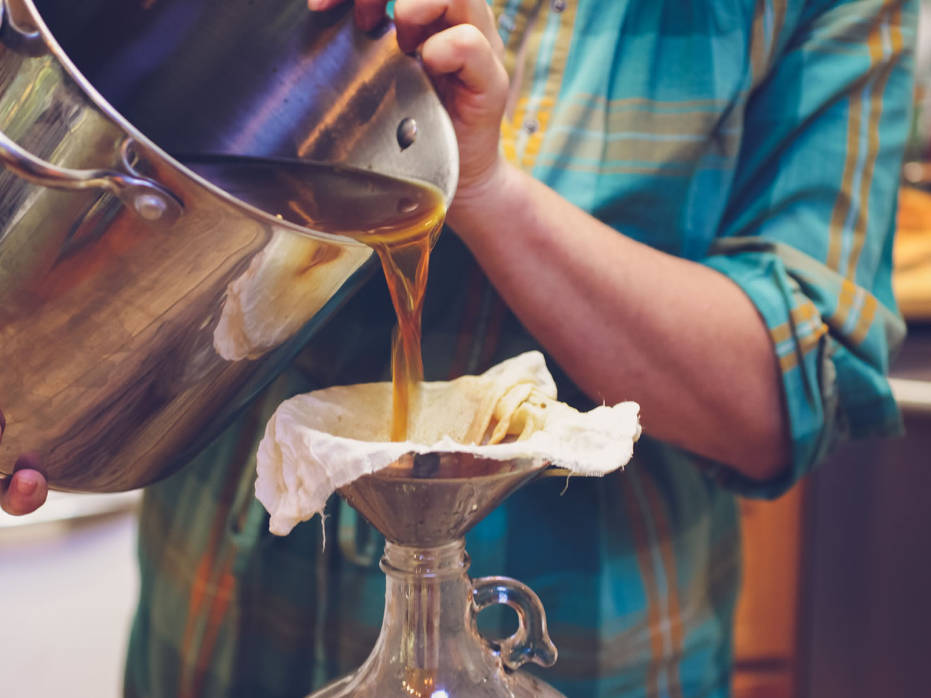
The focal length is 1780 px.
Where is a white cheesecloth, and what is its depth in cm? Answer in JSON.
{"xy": [437, 422], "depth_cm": 87.5}
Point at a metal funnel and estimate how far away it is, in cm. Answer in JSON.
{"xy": [435, 495], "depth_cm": 79.1}
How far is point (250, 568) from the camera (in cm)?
116.3
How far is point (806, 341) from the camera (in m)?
1.040
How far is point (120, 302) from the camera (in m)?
0.801
